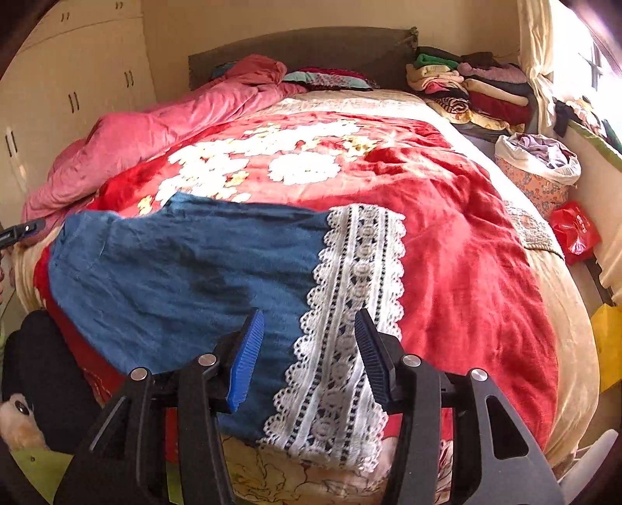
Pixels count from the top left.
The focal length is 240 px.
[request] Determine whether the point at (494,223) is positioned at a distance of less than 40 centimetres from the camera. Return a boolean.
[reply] true
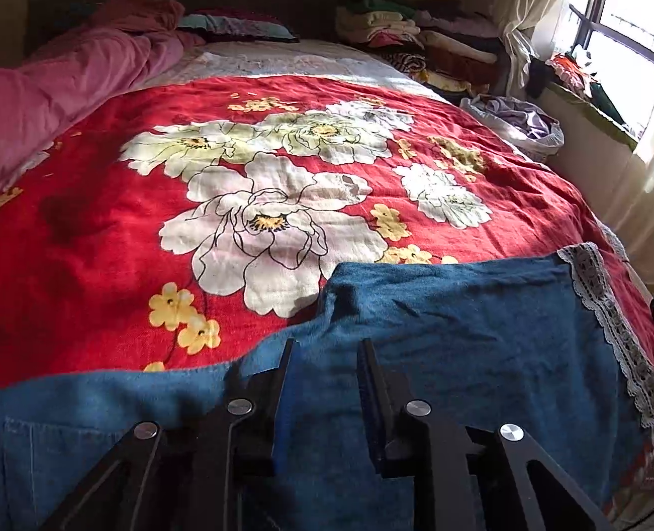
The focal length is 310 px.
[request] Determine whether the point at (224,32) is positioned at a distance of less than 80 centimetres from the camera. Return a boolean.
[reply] false
